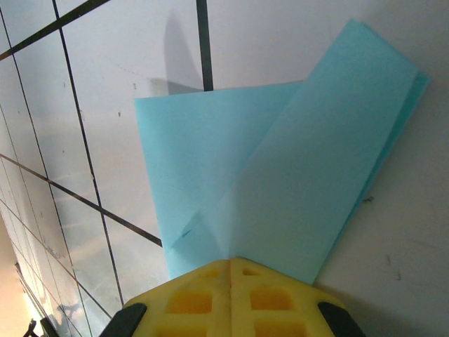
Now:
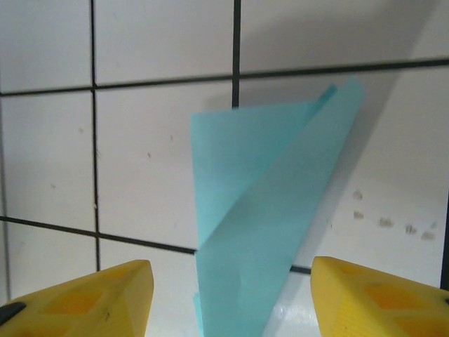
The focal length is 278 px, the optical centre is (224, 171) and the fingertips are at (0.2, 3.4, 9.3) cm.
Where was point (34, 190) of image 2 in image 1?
[54, 154]
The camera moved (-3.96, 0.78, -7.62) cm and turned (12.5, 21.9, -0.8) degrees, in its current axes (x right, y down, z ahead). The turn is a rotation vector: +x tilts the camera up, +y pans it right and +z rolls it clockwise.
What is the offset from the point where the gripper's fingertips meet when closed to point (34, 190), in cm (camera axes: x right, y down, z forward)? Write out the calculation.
Same point in image 1: (54, 154)
Lens distortion: small
Without the rotation = (54, 154) rotated by (-12.5, -21.9, 0.8) degrees = (-154, 217)
Shift in x = -154 - 34 = -188 px
Pixels from centre = -154 - 224 = -378 px
Depth = (focal length * move right - pixels from centre * move ahead) / shift = (278 * (-3.96) - (-378) * (-7.62)) / (-188) = (-1100.88 - 2880.36) / (-188) = -3981.24 / (-188) = 21.2 cm
Right of the camera ~ -14.7 cm
Down from the camera ~ 1.5 cm
Offset = (right, down, depth) - fingertips = (-14.7, 1.5, 21.2) - (0.2, 3.4, 9.3) = (-14.9, -1.9, 11.9) cm
Between the fingers? no
